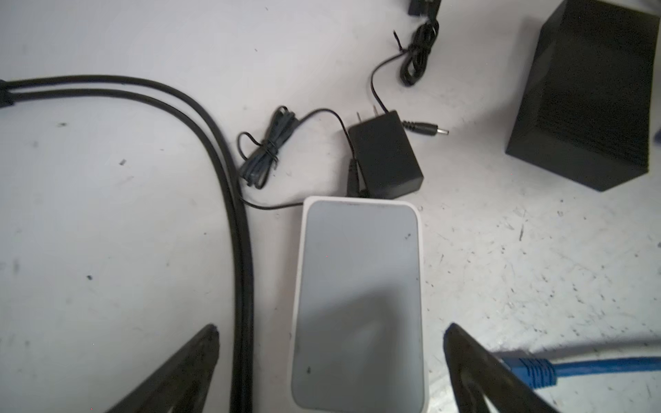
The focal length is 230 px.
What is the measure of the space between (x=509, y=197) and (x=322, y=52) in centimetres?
18.9

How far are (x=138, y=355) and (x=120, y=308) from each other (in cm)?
3.1

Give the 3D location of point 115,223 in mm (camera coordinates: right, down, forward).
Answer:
(-155, 15, 168)

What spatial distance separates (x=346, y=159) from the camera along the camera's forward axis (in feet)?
0.583

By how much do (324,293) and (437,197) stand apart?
0.333 ft

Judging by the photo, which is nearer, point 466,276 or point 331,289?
point 331,289

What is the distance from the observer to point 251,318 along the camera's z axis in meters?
0.142

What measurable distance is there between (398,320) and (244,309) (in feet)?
0.297

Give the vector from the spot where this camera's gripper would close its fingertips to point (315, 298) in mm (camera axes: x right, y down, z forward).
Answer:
(-7, -2, 32)

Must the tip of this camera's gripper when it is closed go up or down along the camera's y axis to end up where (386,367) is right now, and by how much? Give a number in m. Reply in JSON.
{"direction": "down", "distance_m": 0.026}

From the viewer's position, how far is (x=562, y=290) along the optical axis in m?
0.144

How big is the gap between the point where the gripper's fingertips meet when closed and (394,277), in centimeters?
5.1

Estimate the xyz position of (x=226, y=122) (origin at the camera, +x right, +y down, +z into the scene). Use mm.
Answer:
(-85, -61, 192)

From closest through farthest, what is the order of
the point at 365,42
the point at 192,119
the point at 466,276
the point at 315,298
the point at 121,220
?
the point at 315,298
the point at 466,276
the point at 121,220
the point at 192,119
the point at 365,42

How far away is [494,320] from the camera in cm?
14.0

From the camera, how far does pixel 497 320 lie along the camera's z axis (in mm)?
140

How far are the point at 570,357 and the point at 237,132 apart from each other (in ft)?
0.851

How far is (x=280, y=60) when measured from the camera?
0.695 ft

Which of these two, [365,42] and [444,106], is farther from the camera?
[365,42]

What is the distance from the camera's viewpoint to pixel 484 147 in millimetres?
177

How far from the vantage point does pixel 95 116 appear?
0.653 feet

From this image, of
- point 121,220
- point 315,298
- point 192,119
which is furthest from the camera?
point 192,119

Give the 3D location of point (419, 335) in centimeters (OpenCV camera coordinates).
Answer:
(4.6, 6.4, 11.9)

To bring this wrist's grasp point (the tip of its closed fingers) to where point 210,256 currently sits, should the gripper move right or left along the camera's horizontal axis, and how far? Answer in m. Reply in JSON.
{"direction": "left", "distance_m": 0.080}

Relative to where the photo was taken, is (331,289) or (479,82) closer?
(331,289)

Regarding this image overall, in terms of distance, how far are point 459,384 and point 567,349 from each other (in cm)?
10.6

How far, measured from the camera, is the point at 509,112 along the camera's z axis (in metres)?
0.186
